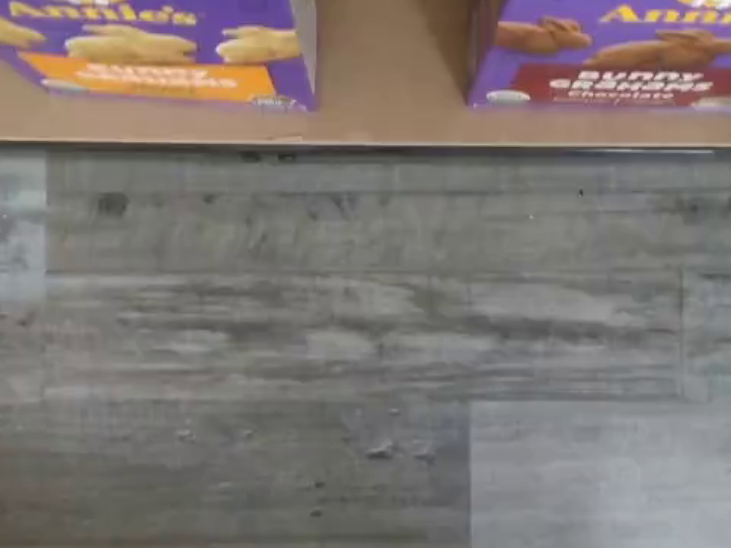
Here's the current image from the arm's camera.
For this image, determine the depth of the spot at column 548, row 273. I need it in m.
~0.536 metres
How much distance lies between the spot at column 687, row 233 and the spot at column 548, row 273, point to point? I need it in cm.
~8.5 centimetres
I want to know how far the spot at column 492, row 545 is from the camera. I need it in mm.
~525 millimetres
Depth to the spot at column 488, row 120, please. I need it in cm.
~47.4 centimetres
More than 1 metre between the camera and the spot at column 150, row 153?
No
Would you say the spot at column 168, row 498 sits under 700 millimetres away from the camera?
Yes
